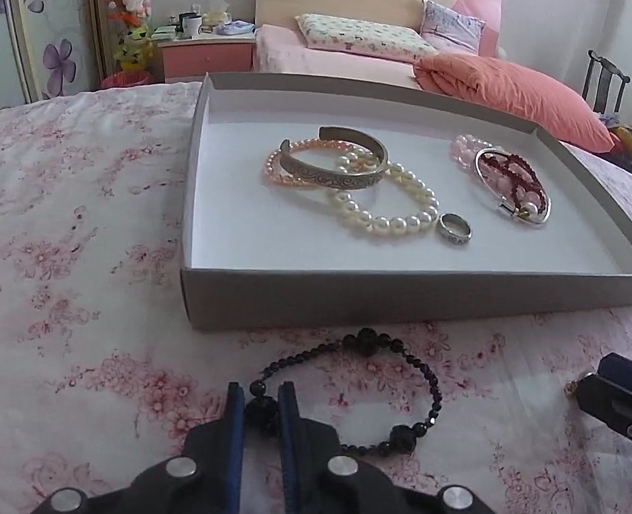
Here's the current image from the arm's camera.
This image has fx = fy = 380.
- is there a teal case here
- No
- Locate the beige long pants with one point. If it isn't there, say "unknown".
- unknown
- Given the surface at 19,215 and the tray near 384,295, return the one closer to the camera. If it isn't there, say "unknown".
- The tray near 384,295
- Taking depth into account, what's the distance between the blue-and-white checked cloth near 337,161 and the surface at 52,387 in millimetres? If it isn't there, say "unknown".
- unknown
